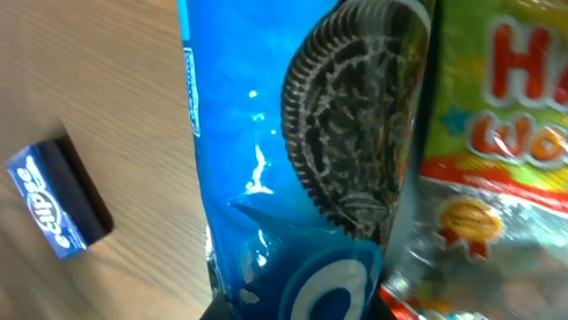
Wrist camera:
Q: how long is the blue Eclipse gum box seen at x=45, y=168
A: 7.4 cm.
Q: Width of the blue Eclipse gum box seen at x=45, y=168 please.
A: 4.3 cm.
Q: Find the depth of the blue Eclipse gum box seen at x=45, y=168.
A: 24.3 cm.
